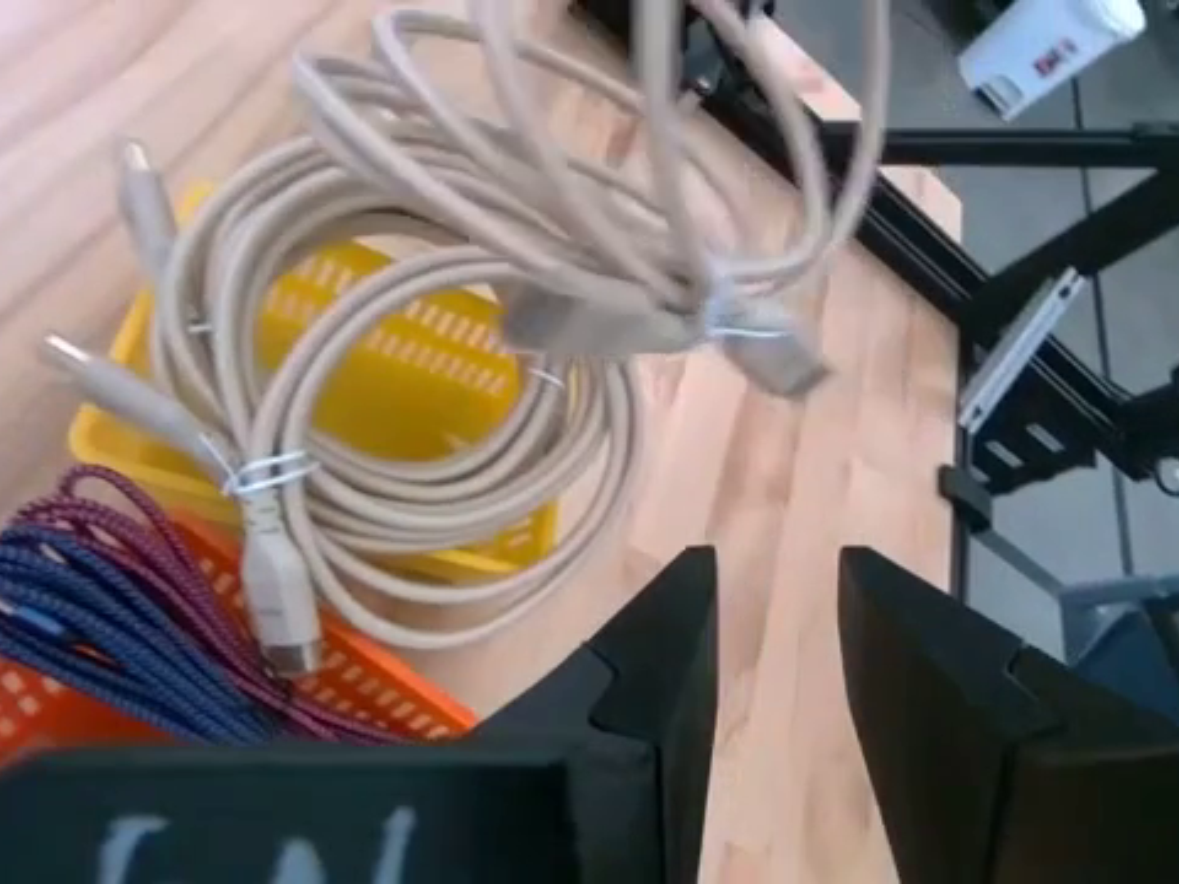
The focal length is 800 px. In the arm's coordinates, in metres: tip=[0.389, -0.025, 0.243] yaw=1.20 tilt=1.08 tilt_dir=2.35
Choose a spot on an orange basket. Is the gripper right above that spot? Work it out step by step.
Orange basket: pixel (3, 713)
Where the gripper would land: (313, 819)
Error right in the picture ≈ -0.092 m
Error up in the picture ≈ 0.016 m
Picture right, in the arm's axes = (cos(yaw), sin(yaw)) = (cos(1.20), sin(1.20)) = (0.362, 0.932)
Picture up, in the arm's axes = (-sin(yaw), cos(yaw)) = (-0.932, 0.362)
Move = error right × picture right + error up × picture up = -0.092 × (0.362, 0.932) + 0.016 × (-0.932, 0.362) = (-0.048, -0.080) m
Goal = tip + move = (0.389, -0.025) + (-0.048, -0.080) = (0.341, -0.105) m
Distance to move = √((-0.048)² + (-0.080)²) = 0.093 m
Lined up (within 0.02 m)? 0.093 ≥ 0.02, so no
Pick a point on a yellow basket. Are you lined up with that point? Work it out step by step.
Yellow basket: pixel (423, 384)
Where the gripper would land: (313, 819)
Error right in the picture ≈ -0.004 m
Error up in the picture ≈ 0.173 m
Picture right, in the arm's axes = (cos(yaw), sin(yaw)) = (cos(1.20), sin(1.20)) = (0.362, 0.932)
Picture up, in the arm's axes = (-sin(yaw), cos(yaw)) = (-0.932, 0.362)
Move = error right × picture right + error up × picture up = -0.004 × (0.362, 0.932) + 0.173 × (-0.932, 0.362) = (-0.163, 0.059) m
Goal = tip + move = (0.389, -0.025) + (-0.163, 0.059) = (0.226, 0.034) m
Distance to move = √((-0.163)² + 0.059²) = 0.173 m
Lined up (within 0.02 m)? 0.173 ≥ 0.02, so no
